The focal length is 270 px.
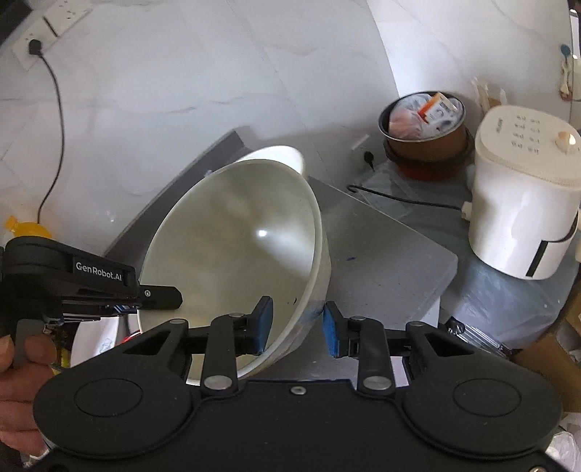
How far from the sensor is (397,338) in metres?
0.084

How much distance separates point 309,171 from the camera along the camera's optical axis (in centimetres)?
71.2

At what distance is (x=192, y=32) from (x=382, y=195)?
21.99 inches

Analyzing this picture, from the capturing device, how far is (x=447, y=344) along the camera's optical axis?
7.1 cm

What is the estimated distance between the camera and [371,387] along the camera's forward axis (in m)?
0.054

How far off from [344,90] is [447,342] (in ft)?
2.380

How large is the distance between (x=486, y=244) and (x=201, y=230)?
441mm

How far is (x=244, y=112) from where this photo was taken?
1.753 ft

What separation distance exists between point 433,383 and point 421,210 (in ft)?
1.832

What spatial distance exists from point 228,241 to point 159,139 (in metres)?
0.399

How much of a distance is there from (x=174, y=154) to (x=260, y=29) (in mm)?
332

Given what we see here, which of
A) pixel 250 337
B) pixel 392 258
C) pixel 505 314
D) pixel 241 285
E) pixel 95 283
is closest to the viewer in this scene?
pixel 250 337

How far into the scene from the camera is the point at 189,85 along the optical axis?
43.8 centimetres

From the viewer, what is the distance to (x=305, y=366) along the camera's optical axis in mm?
225

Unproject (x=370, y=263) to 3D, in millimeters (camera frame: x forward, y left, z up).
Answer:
(261, -71, -25)

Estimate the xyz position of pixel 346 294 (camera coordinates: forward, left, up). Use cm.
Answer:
(25.2, -4.5, -5.4)

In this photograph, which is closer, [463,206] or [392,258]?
[392,258]

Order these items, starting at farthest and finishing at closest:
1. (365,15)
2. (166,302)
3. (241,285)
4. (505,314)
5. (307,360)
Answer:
(365,15) → (505,314) → (307,360) → (241,285) → (166,302)

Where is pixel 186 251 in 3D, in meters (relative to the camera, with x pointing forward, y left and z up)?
(0.181, 0.081, -0.010)

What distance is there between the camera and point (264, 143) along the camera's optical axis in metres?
0.600

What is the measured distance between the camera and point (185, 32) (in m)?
0.372

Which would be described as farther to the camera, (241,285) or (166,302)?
(241,285)

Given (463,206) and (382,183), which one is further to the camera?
(382,183)
